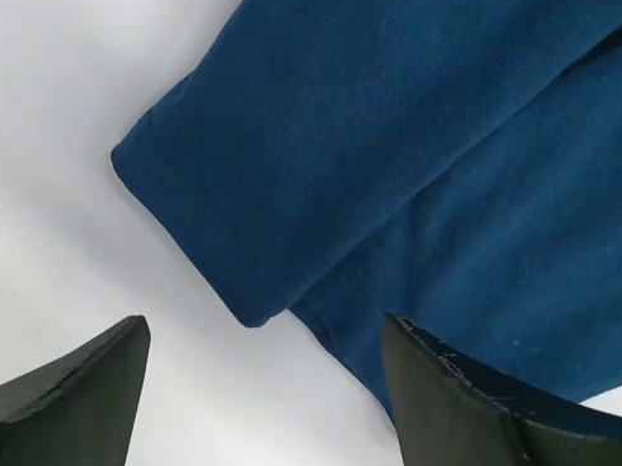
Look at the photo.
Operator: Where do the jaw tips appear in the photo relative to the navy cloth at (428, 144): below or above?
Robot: below
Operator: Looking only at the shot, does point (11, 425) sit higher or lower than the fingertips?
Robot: lower
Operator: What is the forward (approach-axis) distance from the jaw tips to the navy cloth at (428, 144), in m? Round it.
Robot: 0.05 meters
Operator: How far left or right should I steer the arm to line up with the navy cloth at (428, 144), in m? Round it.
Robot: right by 0.06 meters
